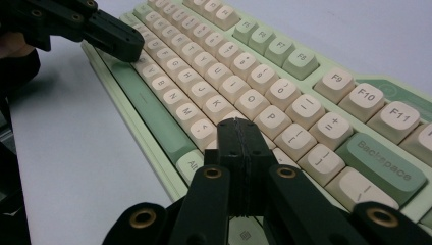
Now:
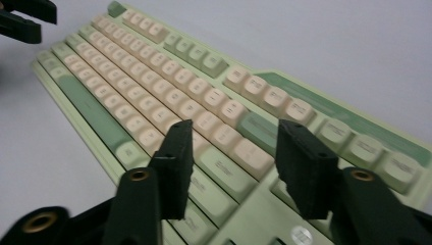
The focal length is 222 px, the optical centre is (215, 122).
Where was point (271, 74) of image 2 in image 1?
[382, 81]
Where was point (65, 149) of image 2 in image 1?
[114, 145]
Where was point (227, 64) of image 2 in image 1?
[318, 64]
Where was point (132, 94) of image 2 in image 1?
[197, 90]
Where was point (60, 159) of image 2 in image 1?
[108, 156]
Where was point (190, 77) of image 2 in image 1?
[271, 76]
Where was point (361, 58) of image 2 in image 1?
out of view
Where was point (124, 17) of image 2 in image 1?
out of view
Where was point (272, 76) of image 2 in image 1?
[384, 84]
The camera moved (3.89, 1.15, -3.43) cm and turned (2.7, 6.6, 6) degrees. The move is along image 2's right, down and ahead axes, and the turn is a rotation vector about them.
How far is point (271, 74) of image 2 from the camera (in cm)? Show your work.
Match in image 1: (382, 81)
Lens distortion: small
Without the rotation = (382, 81) rotated by (-2.7, -6.6, -6) degrees = (340, 80)
Parallax in x = 340 − 271 = 69 px
Pixels from centre = 340 − 215 = 125 px
Depth = (focal length × move right − pixels from centre × move ahead) / parallax = (222 × 3.89 − 125 × (-3.43)) / 69 = (863.58 − (-428.75)) / 69 = 1292.33 / 69 = 18.7 cm
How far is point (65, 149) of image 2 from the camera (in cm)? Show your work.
Match in image 1: (114, 145)
Lens distortion: small
Without the rotation = (114, 145) rotated by (-2.7, -6.6, -6) degrees = (84, 170)
Parallax in y = 170 − 149 = 21 px
Pixels from centre = 170 − 122 = 48 px
Depth = (focal length × move down − pixels from centre × move ahead) / parallax = (222 × 1.15 − 48 × (-3.43)) / 21 = (255.3 − (-164.64)) / 21 = 419.94 / 21 = 20.0 cm
